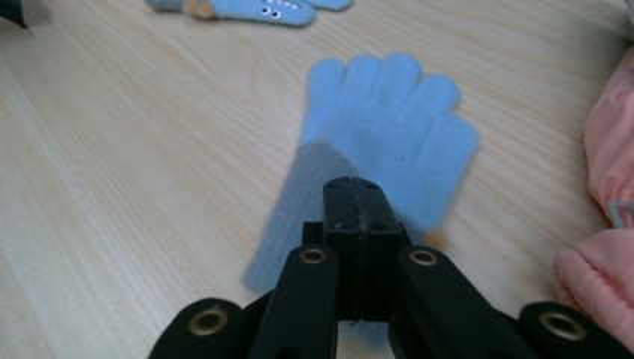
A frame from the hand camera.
> Next, the distance between the spot at [510, 166] and the light blue knit glove located at [389, 112]. Tell me briefly.
Somewhere around 6.0 cm.
> What depth would a depth sensor at the camera report for the spot at [510, 166]? Tell me briefly.
14.5 cm or so.
> does the light blue knit glove located at [389, 112] exceed 10 cm in distance from the camera
yes
> what is distance of the spot at [48, 307] to the camera
Tell me briefly.
I'd estimate 12.6 cm.
